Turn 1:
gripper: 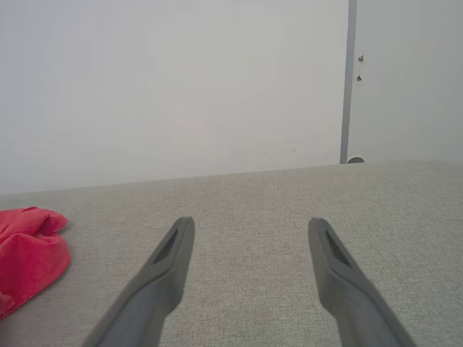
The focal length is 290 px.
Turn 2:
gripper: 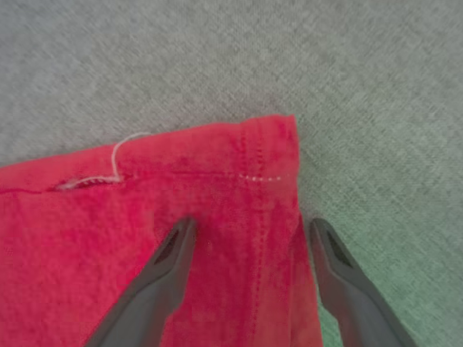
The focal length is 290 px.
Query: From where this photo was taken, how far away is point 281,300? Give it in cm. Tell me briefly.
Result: Depth: 10.2 cm.
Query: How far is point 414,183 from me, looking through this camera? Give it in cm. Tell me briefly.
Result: Around 10.4 cm.
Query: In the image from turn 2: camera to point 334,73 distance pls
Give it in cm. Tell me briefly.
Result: Somewhere near 10.7 cm.
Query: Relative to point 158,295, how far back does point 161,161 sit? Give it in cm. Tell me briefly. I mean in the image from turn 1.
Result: About 55.5 cm.
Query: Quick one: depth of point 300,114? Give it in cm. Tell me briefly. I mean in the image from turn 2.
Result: About 10.6 cm.
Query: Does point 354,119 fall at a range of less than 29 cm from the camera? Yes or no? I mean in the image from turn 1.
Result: No
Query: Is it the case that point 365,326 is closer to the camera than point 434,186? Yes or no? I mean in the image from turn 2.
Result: Yes
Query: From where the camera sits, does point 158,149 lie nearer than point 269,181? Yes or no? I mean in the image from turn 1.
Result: No
